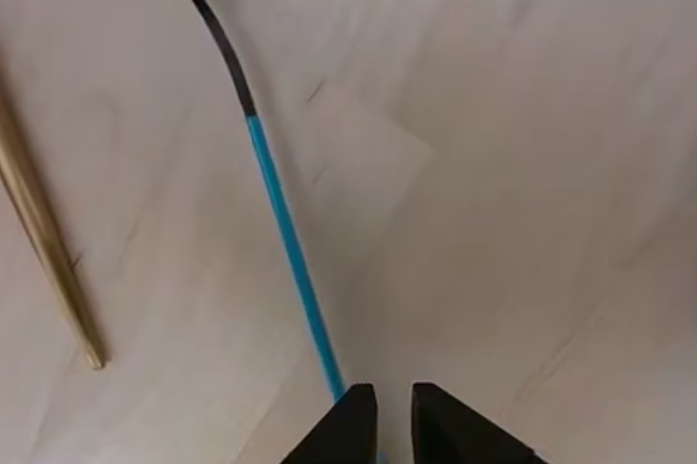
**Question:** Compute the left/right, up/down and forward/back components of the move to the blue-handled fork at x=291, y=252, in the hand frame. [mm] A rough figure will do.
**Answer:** left by 20; up by 26; forward by 19

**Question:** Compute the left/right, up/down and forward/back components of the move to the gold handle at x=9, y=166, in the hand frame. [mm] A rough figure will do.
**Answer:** left by 82; up by 44; forward by 26

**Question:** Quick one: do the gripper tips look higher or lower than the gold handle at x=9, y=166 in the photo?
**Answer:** lower

